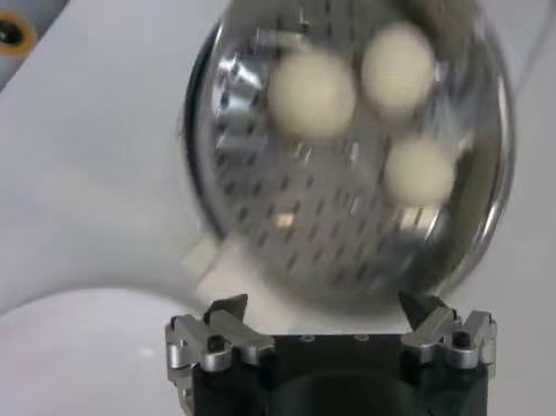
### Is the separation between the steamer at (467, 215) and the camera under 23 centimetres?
no

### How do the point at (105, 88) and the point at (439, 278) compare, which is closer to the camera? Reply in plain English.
Out of the point at (105, 88) and the point at (439, 278), closest to the camera is the point at (439, 278).

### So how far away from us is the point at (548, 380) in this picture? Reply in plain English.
Along the camera's viewing axis, the point at (548, 380) is 42.1 centimetres out.

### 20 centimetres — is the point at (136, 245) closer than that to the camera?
no

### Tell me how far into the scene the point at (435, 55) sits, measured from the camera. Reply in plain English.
The z-distance from the camera to the point at (435, 55) is 37.5 centimetres.

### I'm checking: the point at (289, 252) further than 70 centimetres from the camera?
no

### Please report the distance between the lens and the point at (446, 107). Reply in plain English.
The estimated depth of the point at (446, 107) from the camera is 38.6 centimetres.

